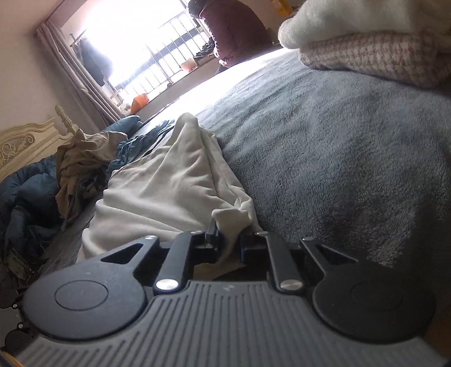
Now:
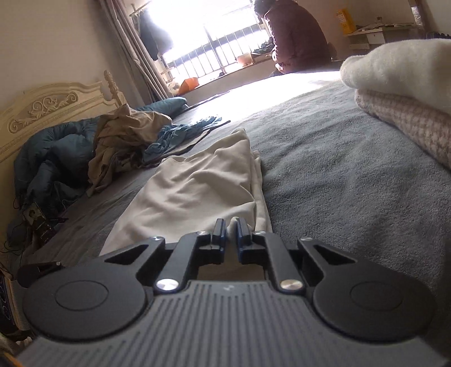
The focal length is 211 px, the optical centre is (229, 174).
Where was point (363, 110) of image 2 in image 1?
[310, 67]
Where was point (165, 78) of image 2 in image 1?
[115, 101]
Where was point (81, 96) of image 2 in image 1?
[38, 136]
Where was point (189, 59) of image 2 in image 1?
[135, 77]
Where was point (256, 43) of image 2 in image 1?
[197, 47]
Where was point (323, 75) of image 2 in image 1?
[266, 55]
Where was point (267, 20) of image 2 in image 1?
[203, 19]
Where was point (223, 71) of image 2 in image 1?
[169, 81]
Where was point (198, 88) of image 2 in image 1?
[148, 103]
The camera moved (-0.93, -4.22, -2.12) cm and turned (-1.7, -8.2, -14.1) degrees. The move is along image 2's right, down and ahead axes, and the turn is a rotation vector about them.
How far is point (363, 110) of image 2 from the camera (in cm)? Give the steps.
Match in image 1: (310, 67)
Lens distortion: too large to triangulate
Depth: about 33.6 cm
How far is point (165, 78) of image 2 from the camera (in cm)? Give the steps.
Match in image 1: (115, 101)
Lens distortion: too large to triangulate
Depth: about 290.6 cm
